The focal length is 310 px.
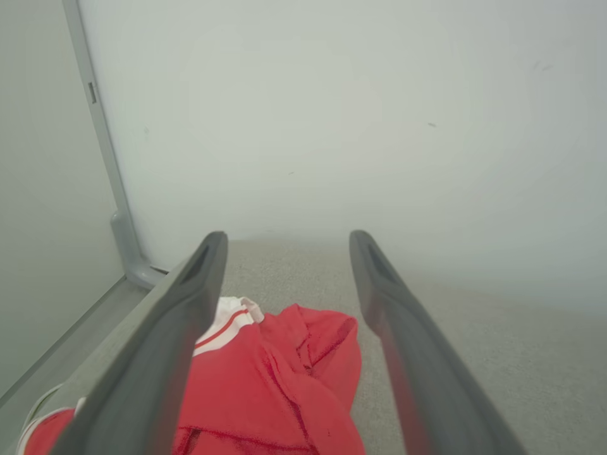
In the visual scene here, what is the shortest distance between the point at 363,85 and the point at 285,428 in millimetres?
442

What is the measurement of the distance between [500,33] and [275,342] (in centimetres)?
45.2

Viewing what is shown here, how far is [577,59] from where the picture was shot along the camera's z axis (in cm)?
35.9

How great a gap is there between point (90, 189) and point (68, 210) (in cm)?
6.7

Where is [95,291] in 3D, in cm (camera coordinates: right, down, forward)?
(-51.1, 15.8, 74.2)

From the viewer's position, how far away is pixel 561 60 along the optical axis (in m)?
0.366

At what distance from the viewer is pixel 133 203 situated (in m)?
0.772

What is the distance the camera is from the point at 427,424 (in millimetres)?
55

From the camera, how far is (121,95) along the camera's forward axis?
61.7 cm

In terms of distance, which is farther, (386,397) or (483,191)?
(483,191)

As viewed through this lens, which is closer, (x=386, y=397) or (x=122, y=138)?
(x=386, y=397)

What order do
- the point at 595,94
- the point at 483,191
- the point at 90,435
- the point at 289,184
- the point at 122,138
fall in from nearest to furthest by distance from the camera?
the point at 90,435, the point at 595,94, the point at 483,191, the point at 289,184, the point at 122,138

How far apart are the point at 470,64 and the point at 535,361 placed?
365 millimetres

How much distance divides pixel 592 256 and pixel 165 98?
786 mm

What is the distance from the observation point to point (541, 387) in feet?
0.913

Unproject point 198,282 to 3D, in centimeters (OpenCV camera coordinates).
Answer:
(-2.7, 1.4, 8.0)

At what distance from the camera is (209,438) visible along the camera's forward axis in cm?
19.5

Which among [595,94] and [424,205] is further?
[424,205]

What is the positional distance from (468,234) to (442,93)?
23.4 centimetres

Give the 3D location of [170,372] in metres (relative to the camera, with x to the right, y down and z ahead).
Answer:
(-0.027, 0.030, 0.063)

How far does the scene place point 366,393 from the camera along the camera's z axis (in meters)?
0.265

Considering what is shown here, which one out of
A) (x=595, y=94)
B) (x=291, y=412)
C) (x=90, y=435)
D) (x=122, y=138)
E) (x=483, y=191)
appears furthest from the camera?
(x=122, y=138)

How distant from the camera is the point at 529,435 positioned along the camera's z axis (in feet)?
0.795
